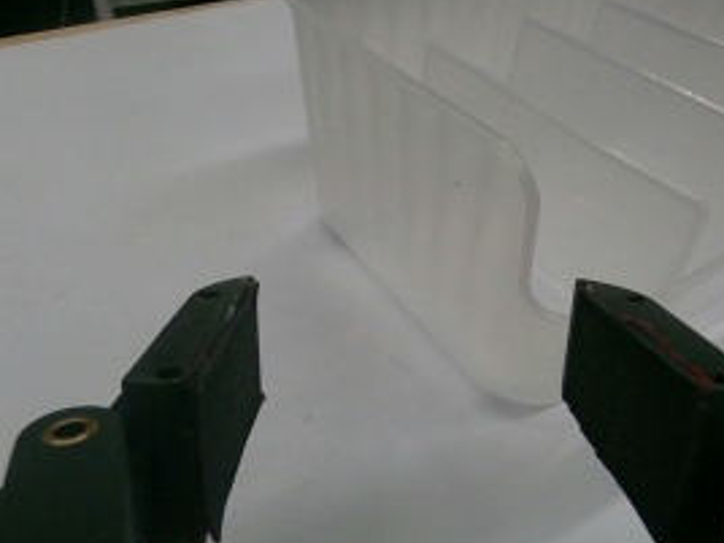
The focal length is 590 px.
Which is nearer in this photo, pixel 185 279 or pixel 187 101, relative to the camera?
pixel 185 279

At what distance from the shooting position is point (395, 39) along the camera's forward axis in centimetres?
22.7

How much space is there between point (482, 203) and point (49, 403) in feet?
0.469

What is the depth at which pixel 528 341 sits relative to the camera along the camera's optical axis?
0.512 feet

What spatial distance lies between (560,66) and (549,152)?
2.01 inches

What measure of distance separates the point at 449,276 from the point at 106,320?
121 mm

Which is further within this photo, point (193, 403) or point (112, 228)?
point (112, 228)

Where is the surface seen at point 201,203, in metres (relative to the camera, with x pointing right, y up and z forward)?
(-0.069, 0.029, 0.252)

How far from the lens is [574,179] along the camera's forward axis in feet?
0.647

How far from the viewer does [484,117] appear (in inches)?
8.66

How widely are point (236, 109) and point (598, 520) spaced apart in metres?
0.253

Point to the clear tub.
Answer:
(595, 139)

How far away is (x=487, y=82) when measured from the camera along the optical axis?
214mm

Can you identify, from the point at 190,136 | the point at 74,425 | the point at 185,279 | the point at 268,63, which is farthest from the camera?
the point at 268,63

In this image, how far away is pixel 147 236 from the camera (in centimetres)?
23.6

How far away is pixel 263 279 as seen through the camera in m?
0.221

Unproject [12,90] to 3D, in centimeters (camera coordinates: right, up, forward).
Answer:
(-19.0, 9.8, 31.7)

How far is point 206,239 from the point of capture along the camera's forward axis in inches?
9.30
